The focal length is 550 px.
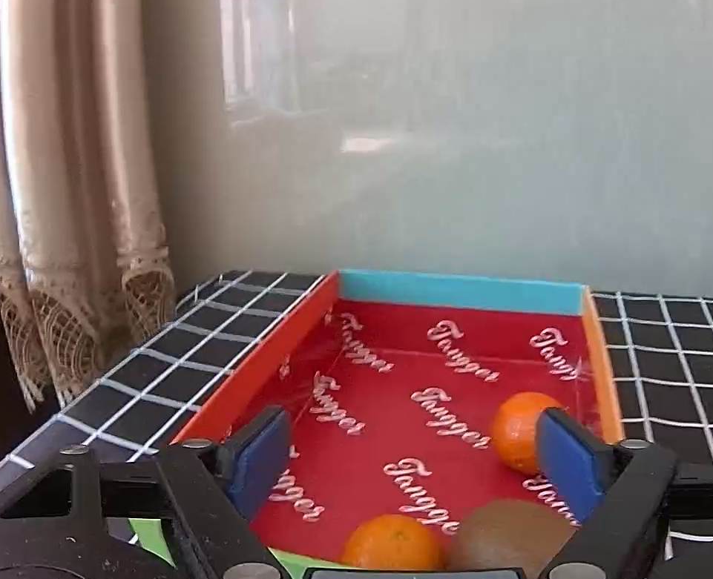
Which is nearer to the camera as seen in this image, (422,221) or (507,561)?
(507,561)

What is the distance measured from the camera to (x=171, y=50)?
55.2 centimetres

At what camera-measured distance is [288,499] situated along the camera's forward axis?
0.247 metres

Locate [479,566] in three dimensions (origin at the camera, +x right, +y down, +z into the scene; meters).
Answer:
(0.037, 0.088, 0.156)

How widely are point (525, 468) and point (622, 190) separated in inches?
12.61

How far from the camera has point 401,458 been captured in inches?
10.71

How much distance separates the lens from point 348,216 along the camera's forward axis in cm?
55.4

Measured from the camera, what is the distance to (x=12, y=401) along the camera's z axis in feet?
1.988

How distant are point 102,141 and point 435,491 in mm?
475

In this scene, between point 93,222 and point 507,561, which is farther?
point 93,222

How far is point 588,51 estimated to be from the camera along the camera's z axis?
0.426 metres

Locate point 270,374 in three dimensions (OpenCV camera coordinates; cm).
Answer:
(-4.5, 4.3, 28.2)

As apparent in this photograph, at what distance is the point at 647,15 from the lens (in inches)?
15.56

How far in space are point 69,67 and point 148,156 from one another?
132mm

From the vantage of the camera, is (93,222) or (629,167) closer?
(629,167)

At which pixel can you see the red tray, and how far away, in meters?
(342,336), 0.382 meters

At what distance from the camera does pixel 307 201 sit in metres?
0.563

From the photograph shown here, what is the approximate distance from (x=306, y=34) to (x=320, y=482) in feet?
1.383

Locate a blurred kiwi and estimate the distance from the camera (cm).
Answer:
(516, 536), 16.1 cm
